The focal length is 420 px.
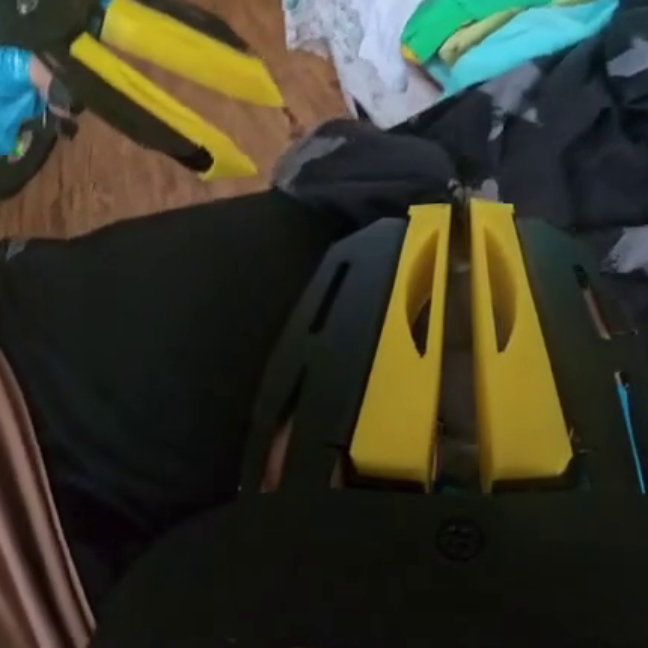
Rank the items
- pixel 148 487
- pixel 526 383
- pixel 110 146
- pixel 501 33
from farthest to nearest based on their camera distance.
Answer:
pixel 110 146, pixel 501 33, pixel 148 487, pixel 526 383

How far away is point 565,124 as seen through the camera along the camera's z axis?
26.2 centimetres

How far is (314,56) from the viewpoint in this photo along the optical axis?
1266mm

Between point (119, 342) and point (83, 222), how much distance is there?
134.4 cm

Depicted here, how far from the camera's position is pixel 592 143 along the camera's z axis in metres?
0.259

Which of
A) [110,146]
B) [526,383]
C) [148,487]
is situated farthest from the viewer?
[110,146]

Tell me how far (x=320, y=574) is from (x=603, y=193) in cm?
31.2

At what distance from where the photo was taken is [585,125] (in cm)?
26.0

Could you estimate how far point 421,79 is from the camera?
40.5 centimetres

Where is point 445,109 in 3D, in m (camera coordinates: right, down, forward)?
(0.088, -0.163, 0.284)

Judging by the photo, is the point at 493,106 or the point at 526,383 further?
the point at 493,106

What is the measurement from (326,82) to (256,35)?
44.6 centimetres

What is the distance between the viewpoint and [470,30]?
0.303 meters

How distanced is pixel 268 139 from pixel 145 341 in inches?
43.41

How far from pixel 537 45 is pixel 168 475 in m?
0.415

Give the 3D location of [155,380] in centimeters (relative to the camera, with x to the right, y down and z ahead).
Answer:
(-9.7, 3.5, 24.5)

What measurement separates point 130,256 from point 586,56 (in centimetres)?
38.3

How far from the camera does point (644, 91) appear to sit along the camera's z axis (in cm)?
22.6

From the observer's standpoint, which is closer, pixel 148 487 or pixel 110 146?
pixel 148 487

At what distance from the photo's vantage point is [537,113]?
0.265 metres

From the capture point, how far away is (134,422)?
0.242m

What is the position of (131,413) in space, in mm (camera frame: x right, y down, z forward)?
(-112, 55, 243)

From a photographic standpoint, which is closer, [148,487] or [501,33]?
[148,487]
